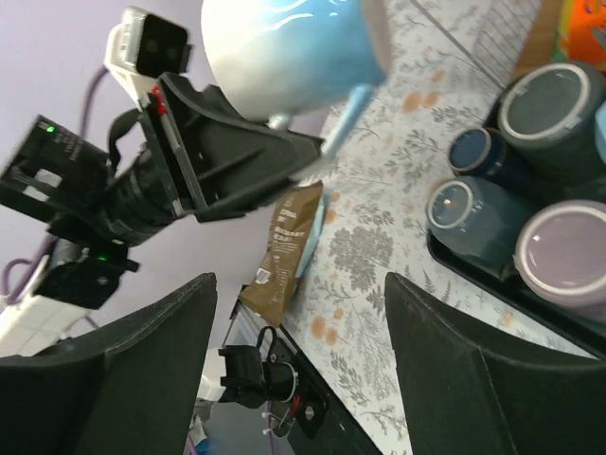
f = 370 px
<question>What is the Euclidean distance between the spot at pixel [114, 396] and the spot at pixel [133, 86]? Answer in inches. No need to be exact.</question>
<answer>9 in.</answer>
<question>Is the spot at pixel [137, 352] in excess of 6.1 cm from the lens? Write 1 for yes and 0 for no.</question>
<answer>1</answer>
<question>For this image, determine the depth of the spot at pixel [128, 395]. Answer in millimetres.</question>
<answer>75 mm.</answer>
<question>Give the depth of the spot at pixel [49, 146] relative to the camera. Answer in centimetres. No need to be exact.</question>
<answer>25 cm.</answer>
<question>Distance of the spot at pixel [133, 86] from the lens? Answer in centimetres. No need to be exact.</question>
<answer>25 cm.</answer>
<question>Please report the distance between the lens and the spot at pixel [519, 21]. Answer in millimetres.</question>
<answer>475 mm.</answer>
